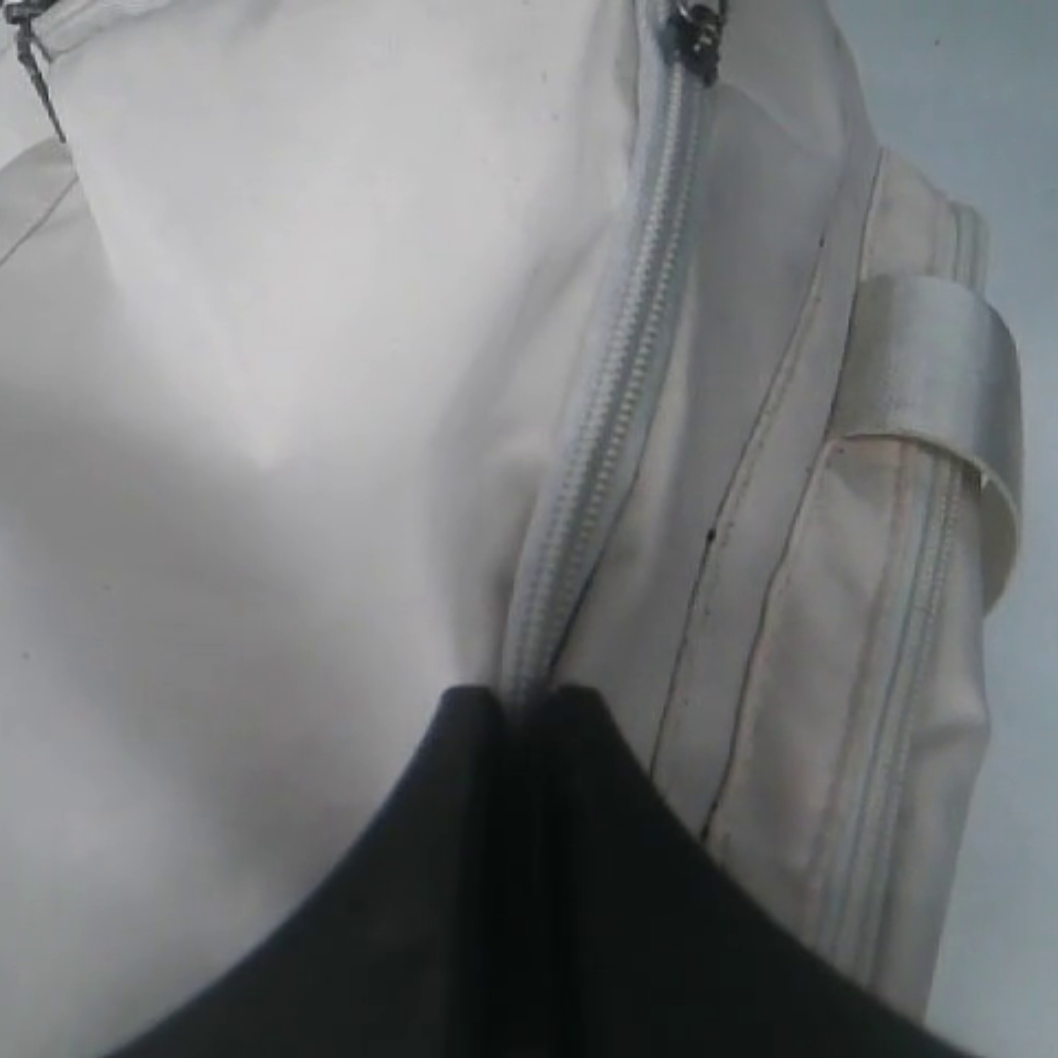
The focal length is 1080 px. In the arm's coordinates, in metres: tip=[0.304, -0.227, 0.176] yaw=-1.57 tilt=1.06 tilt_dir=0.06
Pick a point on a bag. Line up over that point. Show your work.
Bag: at (272, 320)
Where the gripper would land: (566, 982)
Gap right in the picture ~ -0.058 m
Gap up in the picture ~ 0.126 m
Picture right, in the arm's axes = (cos(yaw), sin(yaw)) = (cos(-1.57), sin(-1.57)) = (0.001, -1.000)
Picture up, in the arm's axes = (-sin(yaw), cos(yaw)) = (1.000, 0.001)
Move = gap right * picture right + gap up * picture up = -0.058 * (0.001, -1.000) + 0.126 * (1.000, 0.001) = (0.126, 0.058) m
Goal = tip + move = (0.304, -0.227) + (0.126, 0.058) = (0.430, -0.169) m
Length of the move = sqrt(0.126**2 + 0.058**2) = 0.139 m
Lined up before moving (within 0.02 m)? 0.139 >= 0.02, so no
